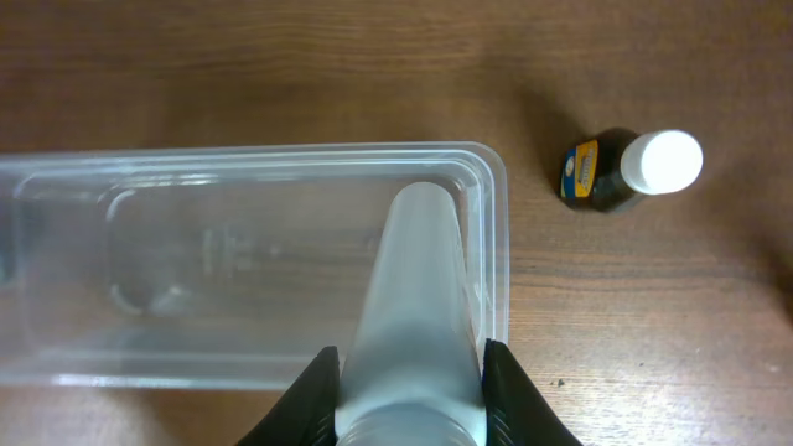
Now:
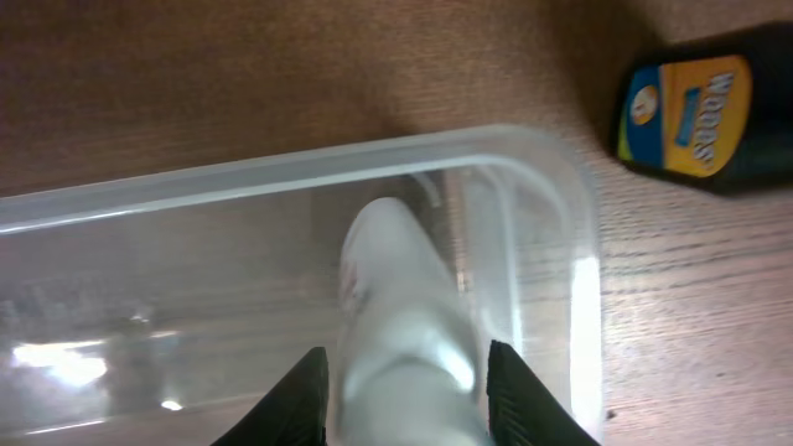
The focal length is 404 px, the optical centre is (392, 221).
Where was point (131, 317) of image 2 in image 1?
[267, 252]
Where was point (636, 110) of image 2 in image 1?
[567, 169]
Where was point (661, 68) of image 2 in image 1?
[576, 147]
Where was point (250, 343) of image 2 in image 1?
[330, 281]
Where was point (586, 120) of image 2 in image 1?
[544, 175]
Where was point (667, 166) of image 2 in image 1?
[576, 195]
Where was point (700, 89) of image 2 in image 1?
[586, 156]
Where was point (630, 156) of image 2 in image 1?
[564, 195]
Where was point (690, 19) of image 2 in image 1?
[605, 128]
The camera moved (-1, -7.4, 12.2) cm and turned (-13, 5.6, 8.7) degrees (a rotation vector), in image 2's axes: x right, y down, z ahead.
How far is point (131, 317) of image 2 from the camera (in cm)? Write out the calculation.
In image 1: (267, 252)
Lens distortion: small
With the camera's turn undone = (267, 252) rotated by (13, -5.6, -8.7) degrees = (221, 182)
Shift in y = 182 - 317 = -135 px
Pixels from centre = 182 - 221 = -39 px
Depth = (focal length * move down - pixels from centre * move ahead) / shift = (404 * (-7.4) - (-39) * 12.2) / (-135) = (-2989.6 - (-475.8)) / (-135) = -2513.8 / (-135) = 18.6 cm
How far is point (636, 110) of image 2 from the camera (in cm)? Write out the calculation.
In image 1: (567, 169)
Lens distortion: small
With the camera's turn undone = (567, 169) rotated by (13, -5.6, -8.7) degrees = (514, 51)
Shift in x = 514 - 636 = -122 px
Pixels from centre = 514 - 392 = 122 px
Depth = (focal length * move right - pixels from centre * move ahead) / shift = (404 * (-1) - 122 * 12.2) / (-122) = (-404 - 1488.4) / (-122) = -1892.4 / (-122) = 15.5 cm
